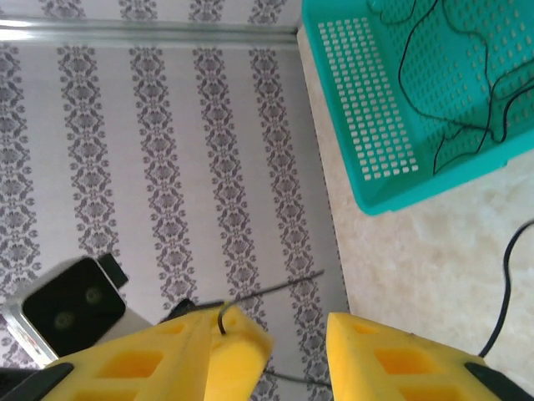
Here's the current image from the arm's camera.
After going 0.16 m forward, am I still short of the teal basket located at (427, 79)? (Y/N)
Y
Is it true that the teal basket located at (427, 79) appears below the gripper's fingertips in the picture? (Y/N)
N.
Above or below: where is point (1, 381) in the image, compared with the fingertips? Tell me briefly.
Point (1, 381) appears below the fingertips in the image.
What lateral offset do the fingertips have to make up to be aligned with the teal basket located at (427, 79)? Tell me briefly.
Should be 0.208 m to the right.
